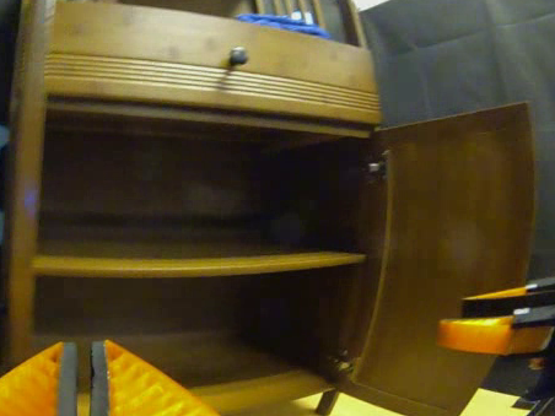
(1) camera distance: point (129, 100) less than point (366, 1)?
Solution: yes
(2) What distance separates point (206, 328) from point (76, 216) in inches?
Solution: ~17.6 in
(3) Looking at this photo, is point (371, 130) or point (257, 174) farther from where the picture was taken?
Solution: point (257, 174)
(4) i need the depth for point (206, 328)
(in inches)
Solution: ~36.3 in
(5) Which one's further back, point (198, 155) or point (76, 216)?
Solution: point (198, 155)
